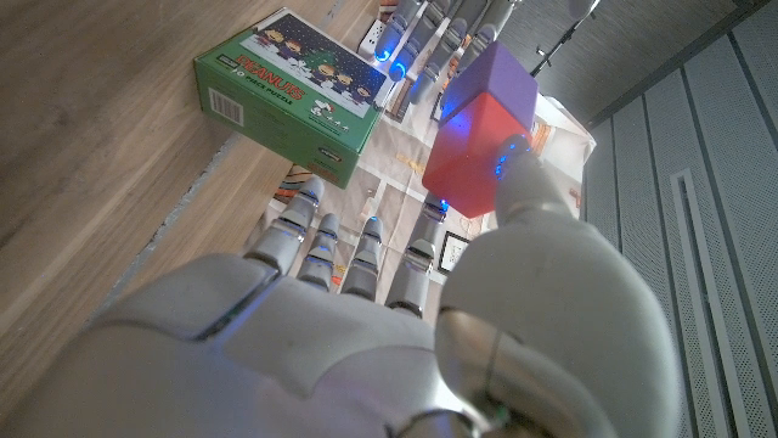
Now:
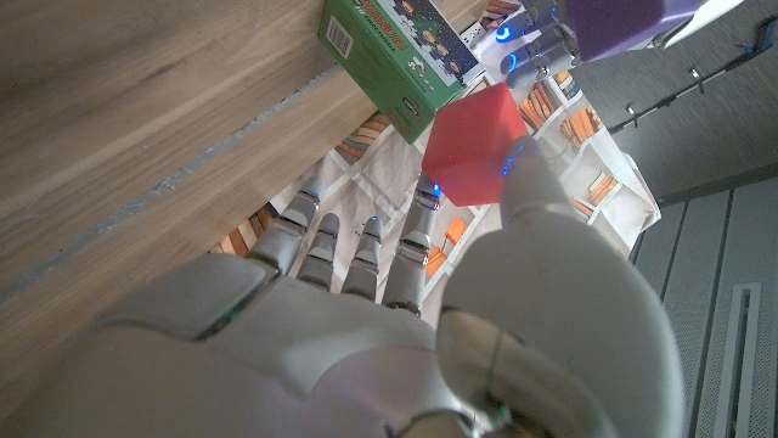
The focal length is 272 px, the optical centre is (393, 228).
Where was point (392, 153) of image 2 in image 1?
hidden
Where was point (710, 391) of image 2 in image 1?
[680, 276]
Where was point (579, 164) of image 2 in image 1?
hidden
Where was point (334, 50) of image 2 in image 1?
[226, 120]
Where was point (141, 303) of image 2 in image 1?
on the gripper
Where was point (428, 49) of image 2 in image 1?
[329, 84]
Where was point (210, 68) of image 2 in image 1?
[74, 207]
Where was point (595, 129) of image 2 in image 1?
hidden
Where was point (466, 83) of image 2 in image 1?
[380, 105]
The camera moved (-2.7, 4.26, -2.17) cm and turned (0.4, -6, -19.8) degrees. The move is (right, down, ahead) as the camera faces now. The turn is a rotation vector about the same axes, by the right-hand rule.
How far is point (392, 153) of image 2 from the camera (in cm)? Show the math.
Same point in image 1: hidden, so can't triangulate
Depth by eye ~ 66.3 cm
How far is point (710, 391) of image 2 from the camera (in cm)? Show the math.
Same point in image 1: (680, 276)
Lens distortion: small, but non-square pixels can throw off triangulation
Depth by eye ~ 113.1 cm
